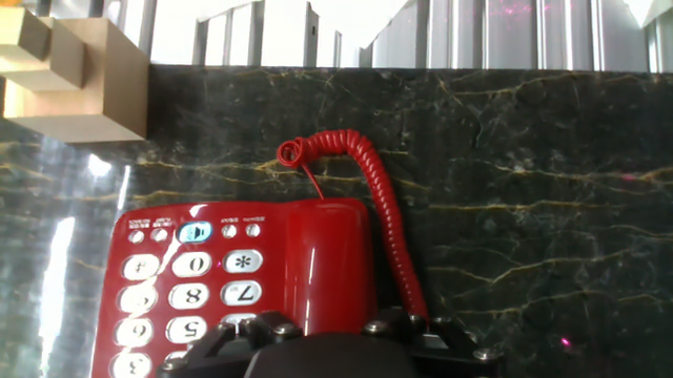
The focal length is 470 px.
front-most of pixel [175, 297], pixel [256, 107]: pixel [175, 297]
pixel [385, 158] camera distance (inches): 12.6
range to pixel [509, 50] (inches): 13.1
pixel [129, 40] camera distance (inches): 12.1
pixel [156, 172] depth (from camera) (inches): 12.7
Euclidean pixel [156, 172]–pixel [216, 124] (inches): 2.0
